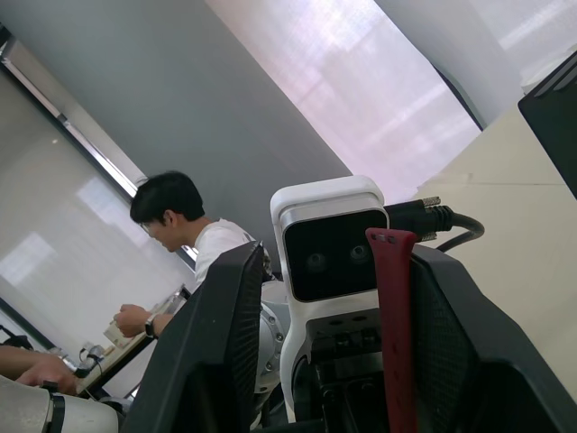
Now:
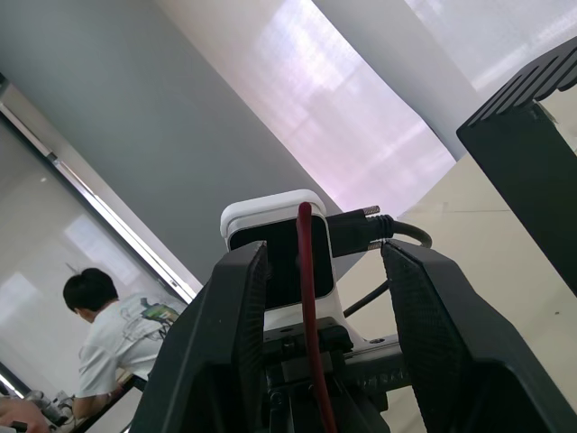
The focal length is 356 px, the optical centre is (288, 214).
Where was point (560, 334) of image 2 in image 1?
out of view
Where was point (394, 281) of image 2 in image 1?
on the gripper
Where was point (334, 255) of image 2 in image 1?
moved
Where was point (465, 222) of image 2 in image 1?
[490, 195]
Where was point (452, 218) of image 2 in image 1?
[475, 191]
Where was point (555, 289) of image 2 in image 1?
out of view
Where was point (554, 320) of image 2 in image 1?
out of view
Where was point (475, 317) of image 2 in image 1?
on the gripper
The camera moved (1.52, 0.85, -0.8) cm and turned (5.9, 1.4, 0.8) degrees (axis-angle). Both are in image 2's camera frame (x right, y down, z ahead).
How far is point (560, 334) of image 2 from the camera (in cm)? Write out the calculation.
Same point in image 1: out of view, so can't triangulate
Depth ≈ 24.2 cm
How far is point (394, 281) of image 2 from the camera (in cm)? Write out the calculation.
Same point in image 1: it moves with the camera, so can't triangulate
Depth ≈ 9.2 cm
